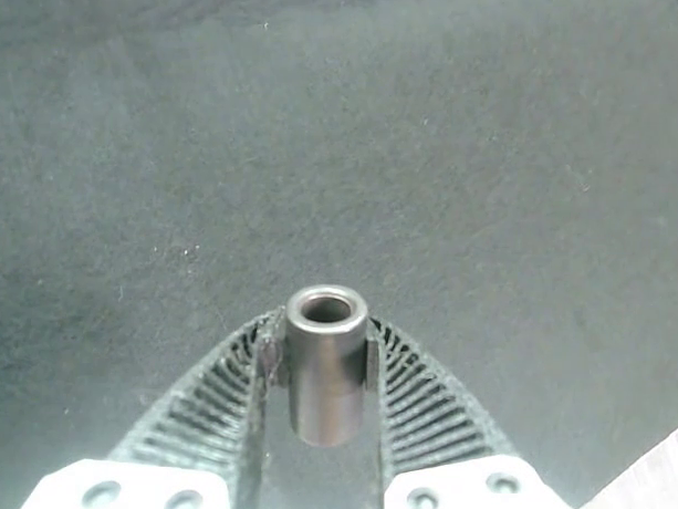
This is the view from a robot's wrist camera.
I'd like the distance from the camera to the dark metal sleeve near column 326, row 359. Approx. 120 millimeters
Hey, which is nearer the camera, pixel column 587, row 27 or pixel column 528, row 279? Pixel column 528, row 279
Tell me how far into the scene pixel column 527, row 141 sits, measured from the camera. Approx. 288 millimeters
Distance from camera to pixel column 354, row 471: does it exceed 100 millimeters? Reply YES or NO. YES
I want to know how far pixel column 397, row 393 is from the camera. Approx. 102 millimeters
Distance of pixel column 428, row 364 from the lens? Approx. 109 millimeters
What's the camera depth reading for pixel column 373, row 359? Approx. 124 millimeters
